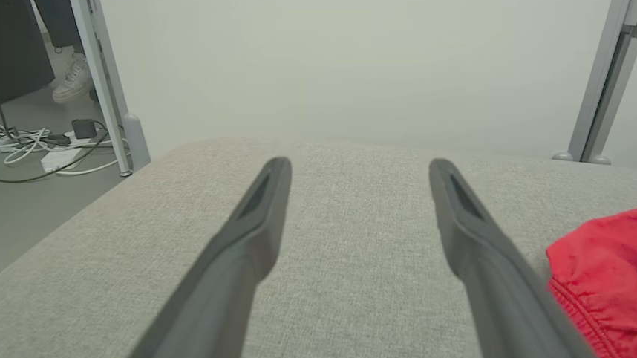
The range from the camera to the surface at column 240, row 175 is forty-one centimetres.
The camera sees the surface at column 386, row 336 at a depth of twenty-three centimetres.
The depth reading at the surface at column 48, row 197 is one hundred twenty-four centimetres.
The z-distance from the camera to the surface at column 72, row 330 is twenty-six centimetres.
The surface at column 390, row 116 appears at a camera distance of seventy-four centimetres.
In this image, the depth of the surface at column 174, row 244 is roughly thirty-two centimetres.
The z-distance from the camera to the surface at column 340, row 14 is sixty-six centimetres.
